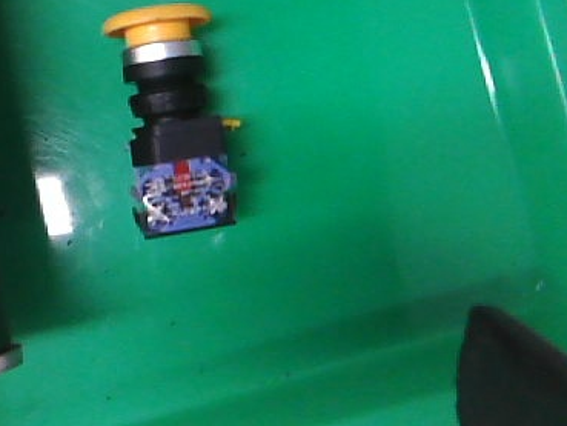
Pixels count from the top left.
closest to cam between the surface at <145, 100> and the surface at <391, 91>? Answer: surface at <145, 100>
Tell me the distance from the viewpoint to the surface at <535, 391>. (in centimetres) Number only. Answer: 9.7
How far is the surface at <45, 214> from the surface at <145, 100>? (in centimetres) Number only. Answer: 6.2
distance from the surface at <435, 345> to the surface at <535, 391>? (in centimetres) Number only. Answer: 20.2
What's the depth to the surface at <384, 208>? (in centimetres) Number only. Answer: 29.8
